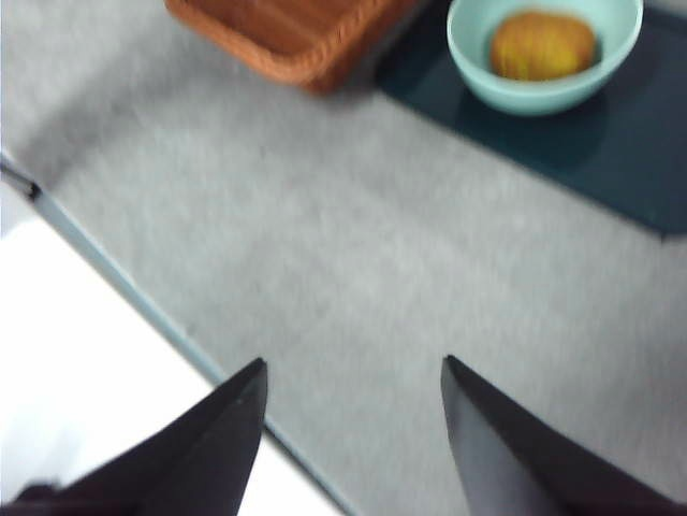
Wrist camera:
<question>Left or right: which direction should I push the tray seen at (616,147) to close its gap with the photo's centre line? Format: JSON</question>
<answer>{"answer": "left"}</answer>
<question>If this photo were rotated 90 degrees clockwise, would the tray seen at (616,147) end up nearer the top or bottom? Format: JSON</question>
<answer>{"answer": "bottom"}</answer>
